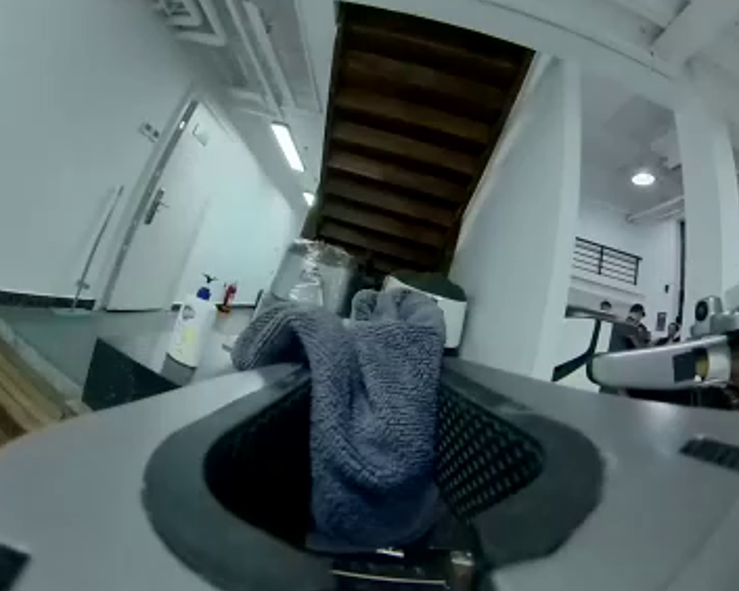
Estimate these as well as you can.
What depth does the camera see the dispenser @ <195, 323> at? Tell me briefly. The depth of the dispenser @ <195, 323> is 64.5 cm.
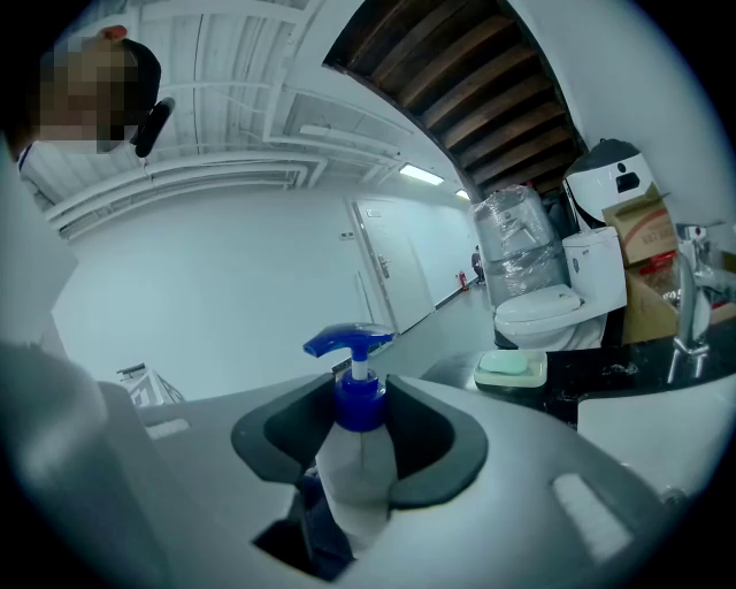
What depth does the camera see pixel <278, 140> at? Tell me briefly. The depth of pixel <278, 140> is 119.5 cm.
